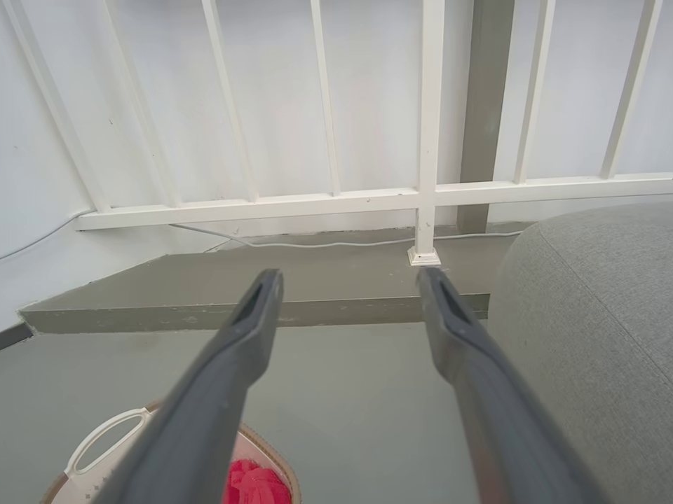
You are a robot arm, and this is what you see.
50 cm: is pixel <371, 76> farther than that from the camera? Yes
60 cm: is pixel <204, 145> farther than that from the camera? Yes
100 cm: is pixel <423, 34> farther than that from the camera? No
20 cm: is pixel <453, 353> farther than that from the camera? No
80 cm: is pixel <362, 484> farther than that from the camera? No
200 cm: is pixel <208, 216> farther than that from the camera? No
